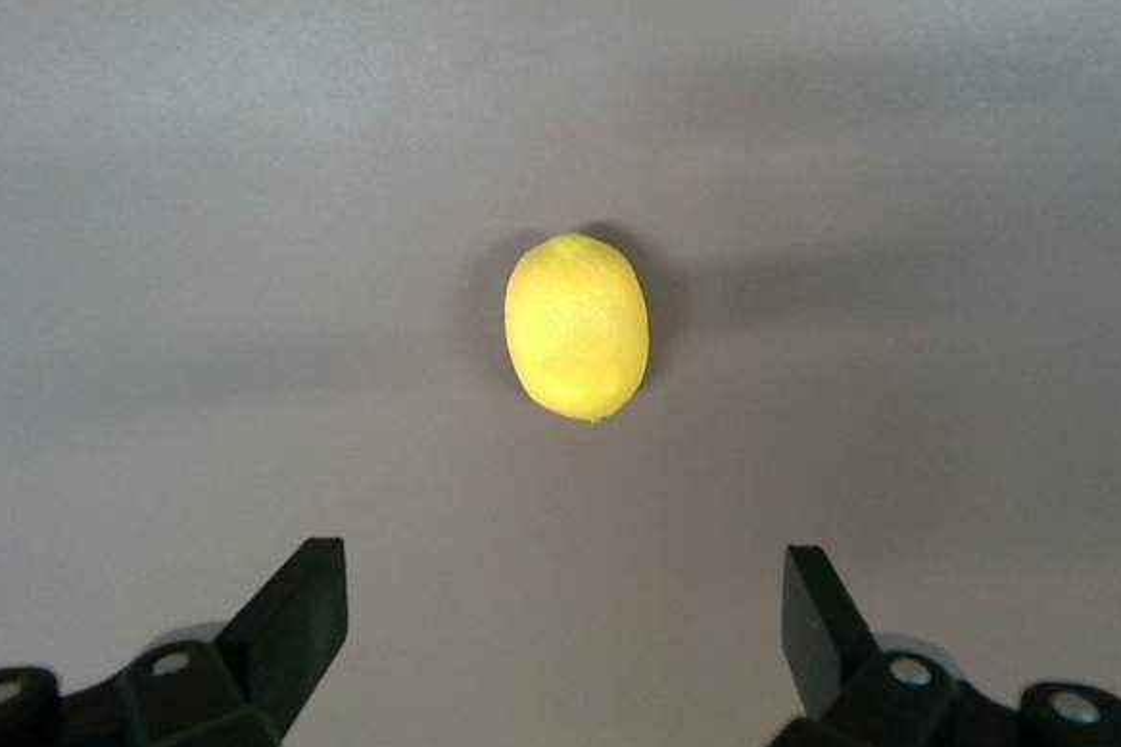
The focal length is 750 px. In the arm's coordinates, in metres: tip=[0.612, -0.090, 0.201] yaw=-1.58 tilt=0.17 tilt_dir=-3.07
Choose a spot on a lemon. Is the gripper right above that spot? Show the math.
Lemon: pixel (578, 323)
Where the gripper would land: (582, 359)
Gap right in the image ≈ -0.001 m
Gap up in the image ≈ 0.016 m
Image right, in the arm's axes = (cos(yaw), sin(yaw)) = (cos(-1.58), sin(-1.58)) = (-0.009, -1.000)
Image up, in the arm's axes = (-sin(yaw), cos(yaw)) = (1.000, -0.009)
Move = gap right × image right + gap up × image up = -0.001 × (-0.009, -1.000) + 0.016 × (1.000, -0.009) = (0.016, 0.001) m
Goal = tip + move = (0.612, -0.090) + (0.016, 0.001) = (0.628, -0.089) m
Length of the move = √(0.016² + 0.001²) = 0.016 m
Lined up (within 0.02 m)? 0.016 < 0.02, so yes
